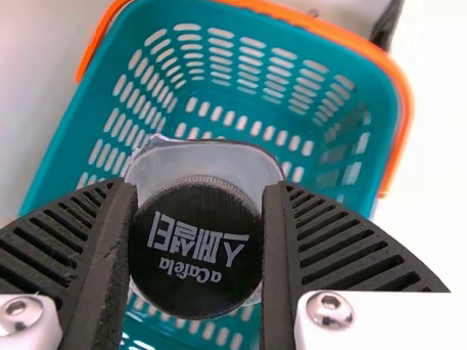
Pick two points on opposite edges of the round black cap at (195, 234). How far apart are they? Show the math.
Real size ≈ 4.0 cm
Endpoints: (195, 176), (195, 318)
Size in the image = 318 - 176 = 142 px
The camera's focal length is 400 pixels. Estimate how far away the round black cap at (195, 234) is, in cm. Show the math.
Depth = focal length * real size / size in the image = 400 * 4.0 / 142 = 11.3 cm
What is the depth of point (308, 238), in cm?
9.5
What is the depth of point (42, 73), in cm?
40.1
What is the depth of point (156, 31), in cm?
39.9
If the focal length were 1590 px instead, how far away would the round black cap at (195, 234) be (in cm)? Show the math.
Depth = focal length * real size / size in the image = 1590 * 4.0 / 142 = 44.8 cm
